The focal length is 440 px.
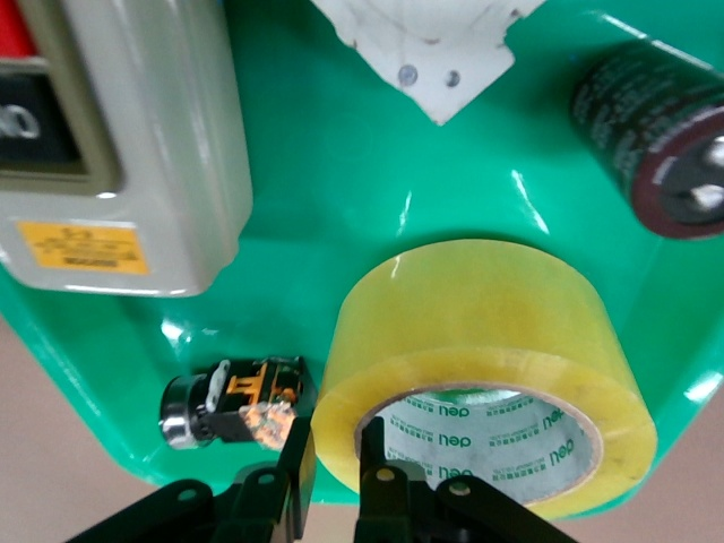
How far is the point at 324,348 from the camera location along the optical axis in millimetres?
197

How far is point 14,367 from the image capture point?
0.23 meters

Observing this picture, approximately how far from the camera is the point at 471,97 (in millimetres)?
90

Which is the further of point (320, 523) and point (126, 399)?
point (320, 523)

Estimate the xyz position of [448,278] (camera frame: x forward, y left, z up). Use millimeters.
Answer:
(136, -26, -1)

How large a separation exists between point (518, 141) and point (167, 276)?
0.345ft

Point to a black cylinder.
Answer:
(656,146)

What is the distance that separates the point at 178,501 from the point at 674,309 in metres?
0.16

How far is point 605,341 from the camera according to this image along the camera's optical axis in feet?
0.42

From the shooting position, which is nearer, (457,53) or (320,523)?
(457,53)

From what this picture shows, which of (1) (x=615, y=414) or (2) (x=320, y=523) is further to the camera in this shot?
(2) (x=320, y=523)

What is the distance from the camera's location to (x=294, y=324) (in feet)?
0.62

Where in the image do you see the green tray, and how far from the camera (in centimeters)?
(339, 170), 13.9 centimeters

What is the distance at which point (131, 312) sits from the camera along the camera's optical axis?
0.19 meters

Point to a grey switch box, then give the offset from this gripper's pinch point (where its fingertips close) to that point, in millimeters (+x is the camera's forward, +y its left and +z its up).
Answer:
[125,137], offset (-74, 40, 91)

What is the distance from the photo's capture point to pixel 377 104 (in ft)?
0.41

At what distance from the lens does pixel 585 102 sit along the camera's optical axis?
0.11m

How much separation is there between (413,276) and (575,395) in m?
0.06

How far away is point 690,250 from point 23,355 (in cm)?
29.5

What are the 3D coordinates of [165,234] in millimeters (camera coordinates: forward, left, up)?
(105, 48, 10)

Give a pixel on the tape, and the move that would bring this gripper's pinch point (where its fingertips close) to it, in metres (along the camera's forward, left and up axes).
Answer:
[487,339], offset (-0.048, -0.043, 0.045)

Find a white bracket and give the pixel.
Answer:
[430,46]
